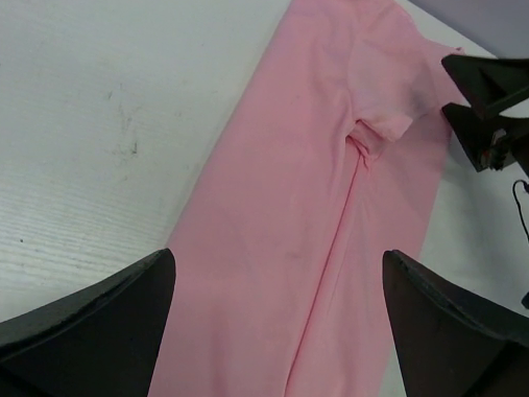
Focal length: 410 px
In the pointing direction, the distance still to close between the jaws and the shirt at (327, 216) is 15.4 cm.
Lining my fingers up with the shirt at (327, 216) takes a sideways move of 3.5 cm to the right.
